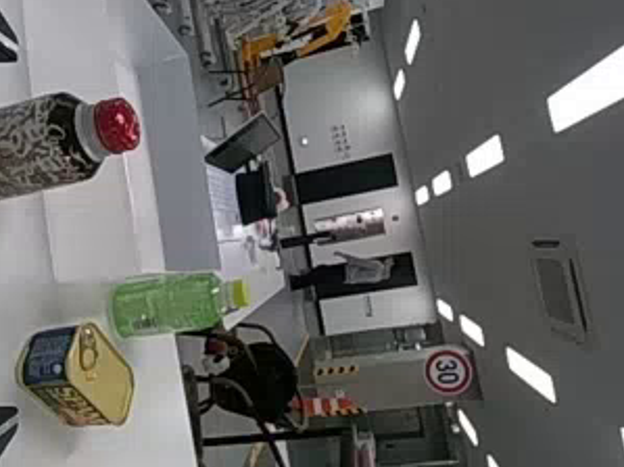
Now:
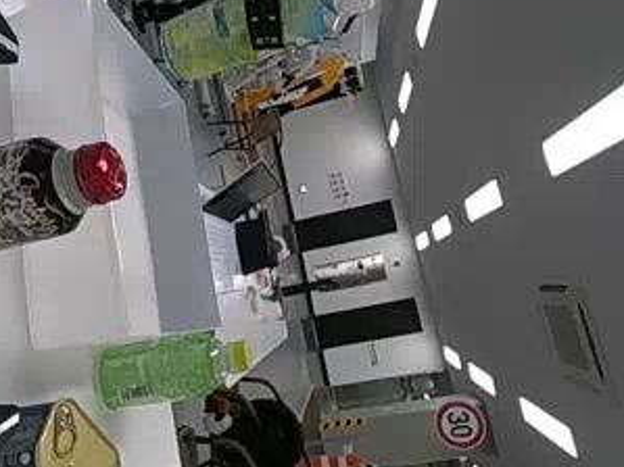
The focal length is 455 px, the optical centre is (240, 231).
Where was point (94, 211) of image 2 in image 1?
[111, 160]
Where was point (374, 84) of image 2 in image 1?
[381, 33]
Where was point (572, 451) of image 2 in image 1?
[552, 397]
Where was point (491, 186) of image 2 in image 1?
[493, 142]
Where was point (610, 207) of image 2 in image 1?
[609, 164]
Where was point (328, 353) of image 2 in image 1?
[324, 304]
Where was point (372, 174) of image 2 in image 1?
[375, 127]
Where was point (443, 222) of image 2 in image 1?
[443, 177]
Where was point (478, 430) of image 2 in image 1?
[465, 377]
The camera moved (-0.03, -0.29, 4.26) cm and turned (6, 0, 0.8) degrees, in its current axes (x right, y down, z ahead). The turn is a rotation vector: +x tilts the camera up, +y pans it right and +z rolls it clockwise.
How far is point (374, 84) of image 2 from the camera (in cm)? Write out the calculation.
Match in image 1: (381, 33)
Lens distortion: small
With the camera's turn undone = (381, 33) rotated by (-6, 0, -0.8) degrees = (373, 86)
Shift in y = 86 − 84 = 2 px, too small to triangulate
Depth ≈ 828.0 cm
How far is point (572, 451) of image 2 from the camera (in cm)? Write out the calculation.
Match in image 1: (552, 397)
Lens distortion: small
With the camera's turn undone = (552, 397) rotated by (-6, 0, -0.8) degrees = (569, 449)
Shift in x = 569 − 572 = -3 px, too small to triangulate
Depth ≈ 398.6 cm
